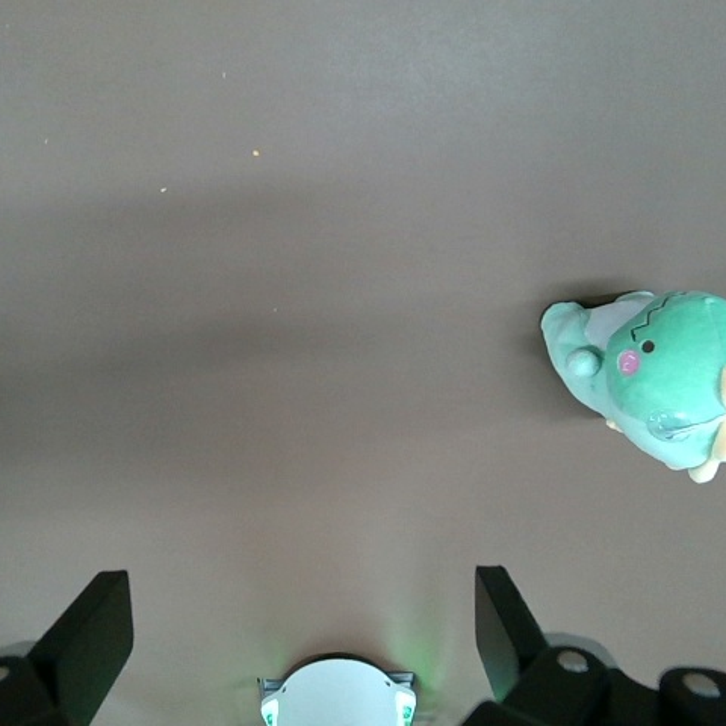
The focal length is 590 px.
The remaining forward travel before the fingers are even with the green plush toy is 0.213 meters.
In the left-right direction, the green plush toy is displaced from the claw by 0.228 meters to the right.
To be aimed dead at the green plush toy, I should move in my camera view up.
